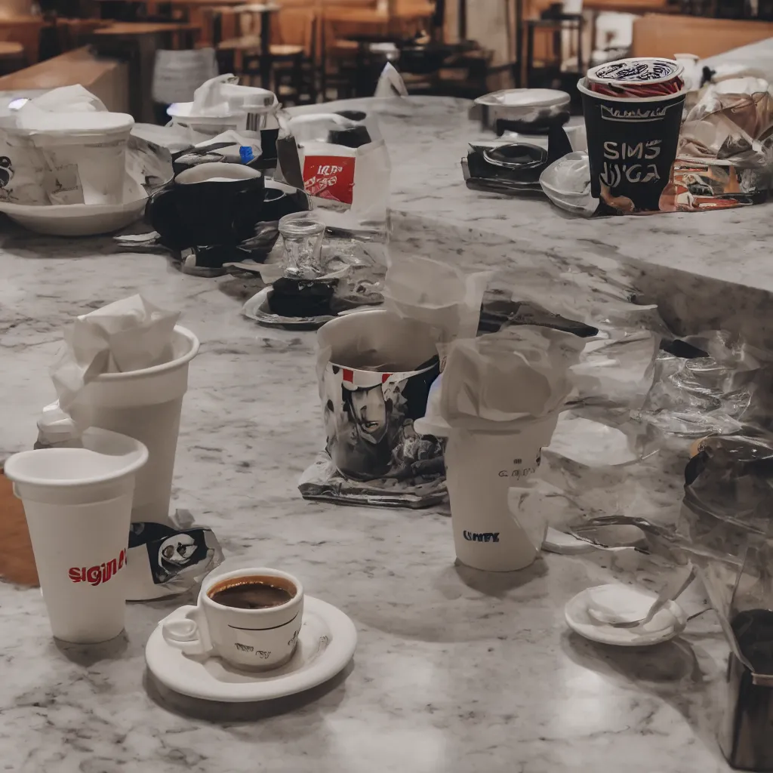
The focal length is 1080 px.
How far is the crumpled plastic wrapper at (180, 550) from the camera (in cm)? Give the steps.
Edge pixels: (127, 556), (224, 556)
Actual size ≈ 7.6 cm
Apparent size = 224 − 127 = 97 px
Depth = focal length × actual size ÷ apparent size = 1080 × 7.6 ÷ 97 = 84.6 cm
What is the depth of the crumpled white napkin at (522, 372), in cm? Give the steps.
Edge pixels: (440, 381), (572, 382)
Actual size ≈ 10.2 cm
Apparent size = √((572 − 440)² + (382 − 381)²) = 132 px
Depth = focal length × actual size ÷ apparent size = 1080 × 10.2 ÷ 132 = 83.5 cm
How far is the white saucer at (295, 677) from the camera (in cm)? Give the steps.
Edge pixels: (145, 660), (356, 644)
Actual size ≈ 14.4 cm
Apparent size = √((356 − 145)² + (660 − 644)²) = 212 px
Depth = focal length × actual size ÷ apparent size = 1080 × 14.4 ÷ 212 = 73.4 cm
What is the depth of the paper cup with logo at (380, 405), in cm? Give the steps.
Edge pixels: (379, 309), (379, 478)
Actual size ≈ 16.0 cm
Apparent size = 478 − 309 = 169 px
Depth = focal length × actual size ÷ apparent size = 1080 × 16.0 ÷ 169 = 102.2 cm
